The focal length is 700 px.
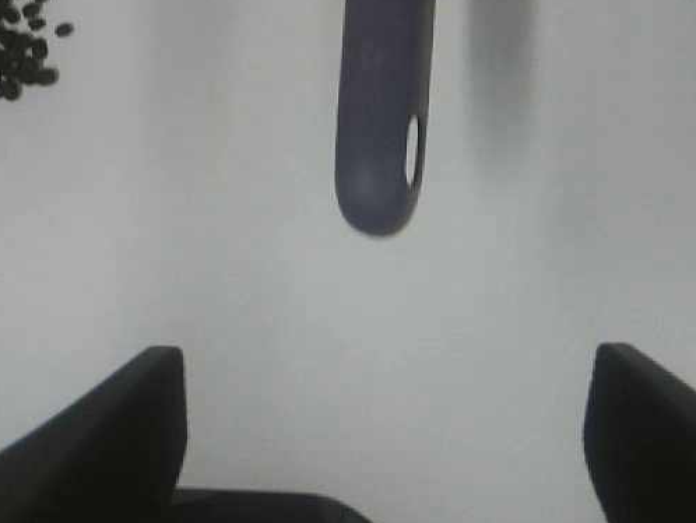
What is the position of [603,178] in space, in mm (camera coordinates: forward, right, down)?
(323, 120, -39)

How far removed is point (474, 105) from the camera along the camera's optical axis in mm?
334

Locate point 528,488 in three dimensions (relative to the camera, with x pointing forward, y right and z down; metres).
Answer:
(0.355, 0.090, 0.113)

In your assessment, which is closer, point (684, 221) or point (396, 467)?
point (684, 221)

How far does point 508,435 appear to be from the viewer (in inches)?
13.93

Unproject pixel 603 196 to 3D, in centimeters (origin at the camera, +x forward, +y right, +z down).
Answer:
(32.5, 12.1, -3.1)

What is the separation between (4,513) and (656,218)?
30.7 cm

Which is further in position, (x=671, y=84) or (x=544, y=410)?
(x=544, y=410)

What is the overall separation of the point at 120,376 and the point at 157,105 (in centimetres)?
29.7

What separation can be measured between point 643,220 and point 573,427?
0.349 ft

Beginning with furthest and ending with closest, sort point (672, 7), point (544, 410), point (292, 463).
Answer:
point (292, 463), point (544, 410), point (672, 7)

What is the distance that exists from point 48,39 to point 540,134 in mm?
270

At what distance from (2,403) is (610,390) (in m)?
0.406

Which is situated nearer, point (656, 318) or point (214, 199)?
point (656, 318)

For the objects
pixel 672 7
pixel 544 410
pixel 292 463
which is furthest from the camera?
pixel 292 463

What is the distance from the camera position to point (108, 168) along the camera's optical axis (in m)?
0.390

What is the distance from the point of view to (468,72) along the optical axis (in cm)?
33.2

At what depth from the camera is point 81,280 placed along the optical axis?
1.326 ft

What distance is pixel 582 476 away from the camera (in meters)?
0.347

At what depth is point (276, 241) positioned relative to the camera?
0.371 metres

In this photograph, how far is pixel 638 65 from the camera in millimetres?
312

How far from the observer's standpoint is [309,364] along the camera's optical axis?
0.376m

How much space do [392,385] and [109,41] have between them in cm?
23.7
